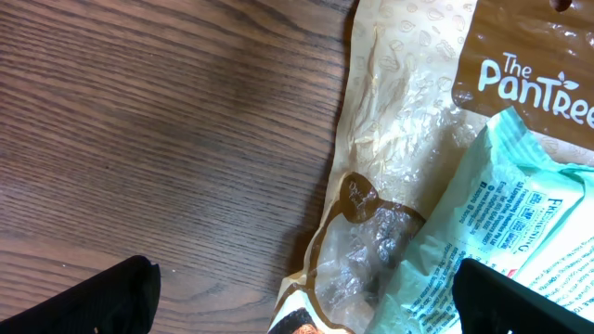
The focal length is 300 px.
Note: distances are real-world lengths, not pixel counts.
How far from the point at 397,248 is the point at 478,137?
0.058 meters

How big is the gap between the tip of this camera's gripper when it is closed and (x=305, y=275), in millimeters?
72

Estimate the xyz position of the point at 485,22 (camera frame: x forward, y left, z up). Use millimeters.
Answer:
(116, -73, 57)

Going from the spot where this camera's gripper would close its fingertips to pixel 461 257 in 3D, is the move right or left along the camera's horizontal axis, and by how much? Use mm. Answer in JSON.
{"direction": "right", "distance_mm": 58}

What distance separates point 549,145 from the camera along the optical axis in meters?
0.114

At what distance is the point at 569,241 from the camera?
0.314ft

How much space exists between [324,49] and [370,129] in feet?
0.147

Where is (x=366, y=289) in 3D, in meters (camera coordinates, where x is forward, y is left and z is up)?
(0.145, -0.033, -0.058)

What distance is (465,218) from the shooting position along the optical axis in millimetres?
102

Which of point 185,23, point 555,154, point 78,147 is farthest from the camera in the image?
point 78,147

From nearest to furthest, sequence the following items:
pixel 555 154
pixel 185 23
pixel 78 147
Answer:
pixel 555 154
pixel 185 23
pixel 78 147

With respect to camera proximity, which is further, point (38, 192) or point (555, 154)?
point (38, 192)

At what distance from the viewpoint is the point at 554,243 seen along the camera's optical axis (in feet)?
0.317

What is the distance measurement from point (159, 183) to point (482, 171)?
15.2 cm

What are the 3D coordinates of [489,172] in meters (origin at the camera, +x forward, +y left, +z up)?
(0.093, -0.060, -0.001)

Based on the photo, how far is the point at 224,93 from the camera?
14.7 centimetres

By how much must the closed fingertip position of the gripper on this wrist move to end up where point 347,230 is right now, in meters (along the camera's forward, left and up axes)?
(0.045, -0.024, 0.005)

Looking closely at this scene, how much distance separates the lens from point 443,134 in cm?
11.7

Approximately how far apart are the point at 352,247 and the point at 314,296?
0.126 ft

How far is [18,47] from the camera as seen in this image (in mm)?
143

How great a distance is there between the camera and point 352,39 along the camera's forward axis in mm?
126

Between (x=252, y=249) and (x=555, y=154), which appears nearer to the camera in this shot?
(x=555, y=154)

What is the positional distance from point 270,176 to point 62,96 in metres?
0.113

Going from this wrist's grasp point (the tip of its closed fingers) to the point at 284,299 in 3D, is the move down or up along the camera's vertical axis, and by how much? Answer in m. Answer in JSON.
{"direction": "down", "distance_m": 0.036}

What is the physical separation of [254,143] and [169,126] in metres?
0.044

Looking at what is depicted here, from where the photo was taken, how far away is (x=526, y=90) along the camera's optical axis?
4.52 inches
